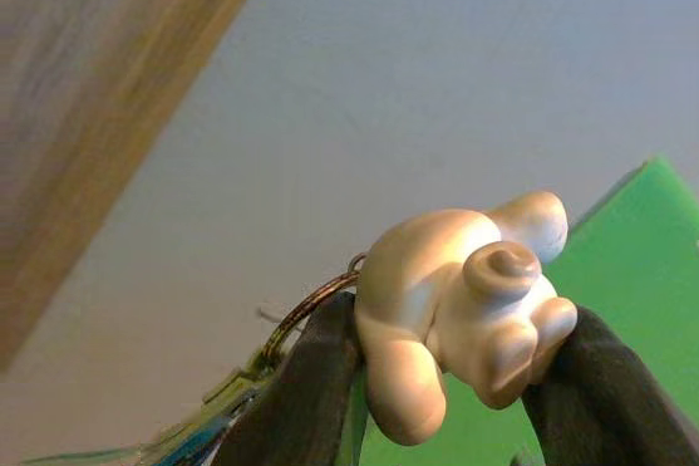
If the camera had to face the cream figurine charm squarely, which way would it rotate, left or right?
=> right
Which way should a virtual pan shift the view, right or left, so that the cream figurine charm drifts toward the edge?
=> left
